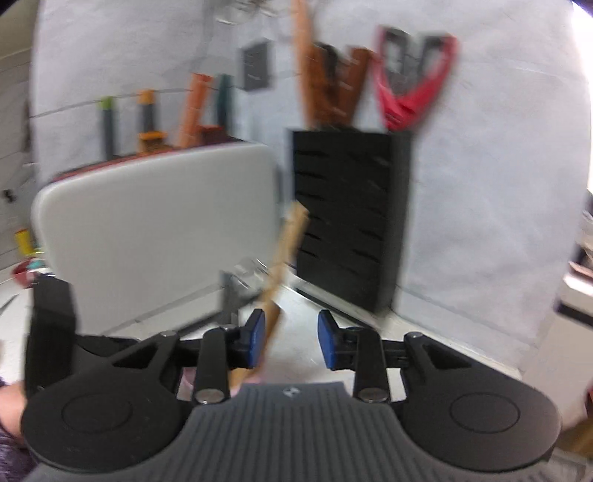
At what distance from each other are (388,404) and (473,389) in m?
0.02

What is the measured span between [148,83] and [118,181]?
233 millimetres

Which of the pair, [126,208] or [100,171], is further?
[126,208]

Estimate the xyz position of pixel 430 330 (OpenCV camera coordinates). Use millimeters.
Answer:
(199, 116, 347)

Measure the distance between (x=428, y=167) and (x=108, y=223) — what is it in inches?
15.41

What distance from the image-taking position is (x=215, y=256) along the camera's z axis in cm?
41.8

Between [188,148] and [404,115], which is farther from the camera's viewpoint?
[188,148]

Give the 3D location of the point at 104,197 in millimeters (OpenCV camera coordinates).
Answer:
(-223, -62, 271)

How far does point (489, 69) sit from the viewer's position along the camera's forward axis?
190mm

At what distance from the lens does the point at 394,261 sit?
33.5 centimetres

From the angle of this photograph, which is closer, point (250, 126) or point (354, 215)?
point (354, 215)

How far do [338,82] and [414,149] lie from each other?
0.13 metres

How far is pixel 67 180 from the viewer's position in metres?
0.24

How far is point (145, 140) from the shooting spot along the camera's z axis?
0.32 meters

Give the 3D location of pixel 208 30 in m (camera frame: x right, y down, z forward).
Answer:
(-0.164, -0.431, 0.400)

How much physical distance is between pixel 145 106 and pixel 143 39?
17.3cm

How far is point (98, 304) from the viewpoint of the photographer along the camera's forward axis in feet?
0.98

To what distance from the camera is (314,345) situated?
398 millimetres

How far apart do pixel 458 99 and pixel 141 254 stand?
430mm

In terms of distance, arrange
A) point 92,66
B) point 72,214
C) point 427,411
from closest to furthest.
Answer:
point 427,411 < point 72,214 < point 92,66

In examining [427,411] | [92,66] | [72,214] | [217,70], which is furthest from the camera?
[217,70]

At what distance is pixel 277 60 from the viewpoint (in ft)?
1.31

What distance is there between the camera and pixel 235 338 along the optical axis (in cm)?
9.4
